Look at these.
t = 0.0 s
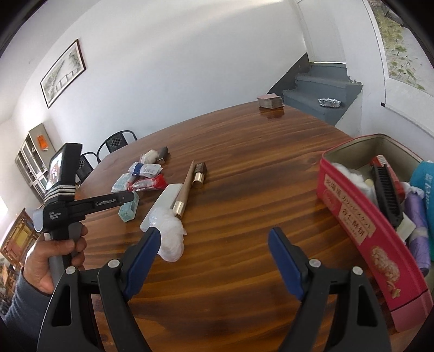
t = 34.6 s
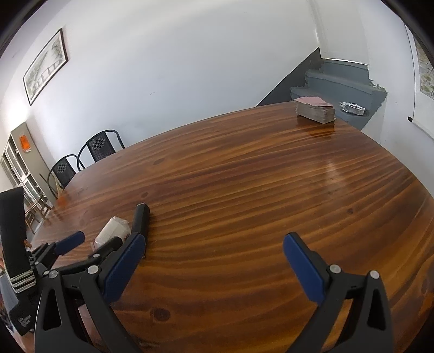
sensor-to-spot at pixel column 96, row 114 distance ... 141.1 cm
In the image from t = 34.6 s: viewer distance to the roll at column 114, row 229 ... 17.9 cm
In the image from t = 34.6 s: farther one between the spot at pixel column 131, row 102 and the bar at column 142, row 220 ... the spot at pixel column 131, row 102
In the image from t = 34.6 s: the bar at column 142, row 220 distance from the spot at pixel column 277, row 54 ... 178.4 cm
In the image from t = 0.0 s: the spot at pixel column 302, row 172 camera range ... 24.5 cm
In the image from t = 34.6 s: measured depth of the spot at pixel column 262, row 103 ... 150.6 cm
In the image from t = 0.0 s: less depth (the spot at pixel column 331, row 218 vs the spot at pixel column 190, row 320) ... the spot at pixel column 190, row 320
